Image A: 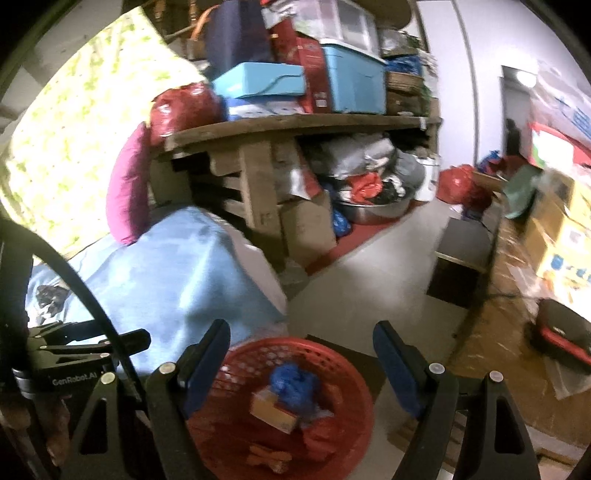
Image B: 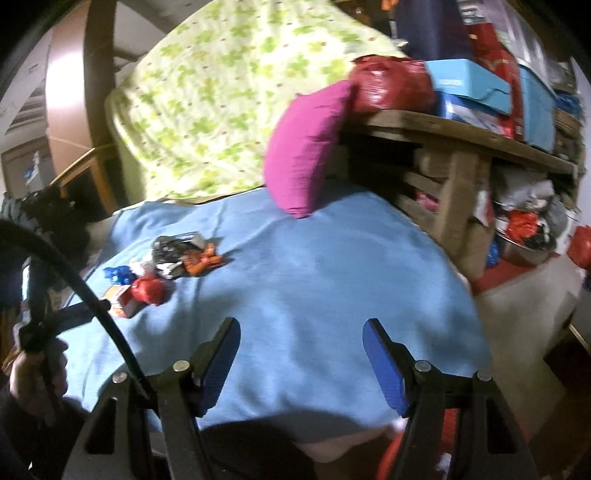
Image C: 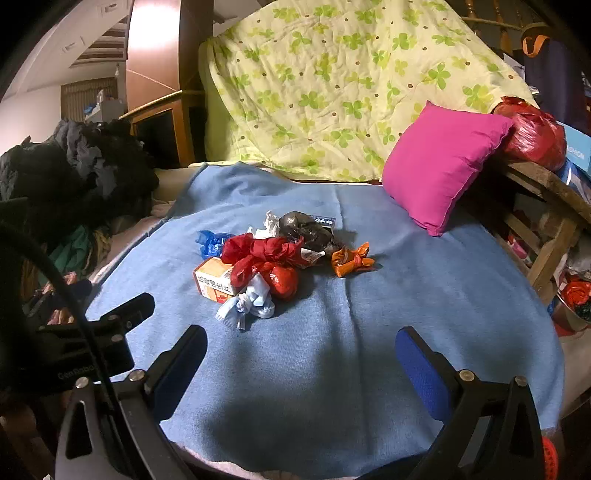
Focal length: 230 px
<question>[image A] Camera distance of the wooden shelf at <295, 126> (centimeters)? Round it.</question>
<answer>around 62 cm</answer>
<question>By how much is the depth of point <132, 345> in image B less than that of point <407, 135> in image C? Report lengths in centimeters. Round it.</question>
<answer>27 cm</answer>
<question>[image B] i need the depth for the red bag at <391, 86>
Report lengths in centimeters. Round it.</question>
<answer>around 34 cm</answer>
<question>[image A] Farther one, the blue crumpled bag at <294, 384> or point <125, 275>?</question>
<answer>point <125, 275></answer>
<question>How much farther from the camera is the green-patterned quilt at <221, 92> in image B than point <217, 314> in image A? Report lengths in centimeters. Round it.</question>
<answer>52 cm</answer>
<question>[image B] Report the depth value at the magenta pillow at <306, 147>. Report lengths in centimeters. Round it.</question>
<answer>around 48 cm</answer>
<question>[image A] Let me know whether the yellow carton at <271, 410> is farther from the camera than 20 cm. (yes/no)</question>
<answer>yes</answer>
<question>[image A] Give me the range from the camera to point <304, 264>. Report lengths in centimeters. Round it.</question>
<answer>around 103 cm</answer>
